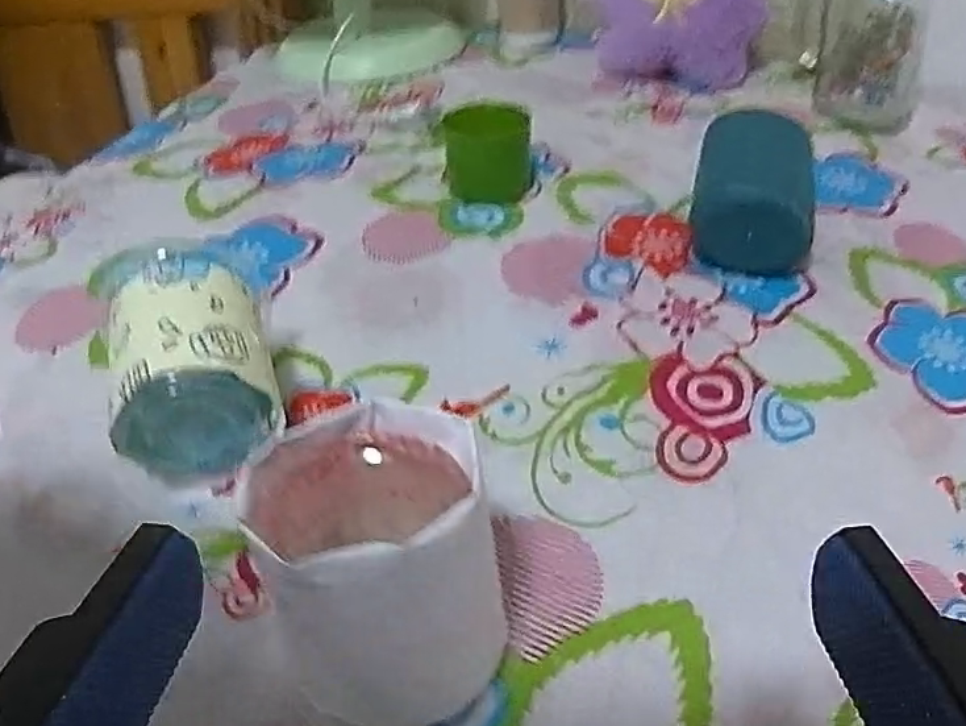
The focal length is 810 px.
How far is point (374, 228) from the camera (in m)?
0.453
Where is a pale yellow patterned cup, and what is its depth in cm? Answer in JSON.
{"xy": [190, 364], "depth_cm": 26.8}
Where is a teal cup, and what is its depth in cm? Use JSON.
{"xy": [756, 193], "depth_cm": 37.7}
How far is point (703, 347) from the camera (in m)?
0.358
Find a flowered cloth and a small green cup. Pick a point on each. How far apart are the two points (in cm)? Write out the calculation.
Flowered cloth: pixel (774, 535), depth ≈ 27.1 cm
Small green cup: pixel (486, 150), depth ≈ 45.1 cm
Difference in the image plane ≈ 20.1 cm
Depth difference = 45.1 - 27.1 = 18.0 cm
Distance = √(difference in the image plane² + depth difference²) = √(20.1² + 18.0²) = 27.0 cm
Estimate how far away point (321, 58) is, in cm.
65.7
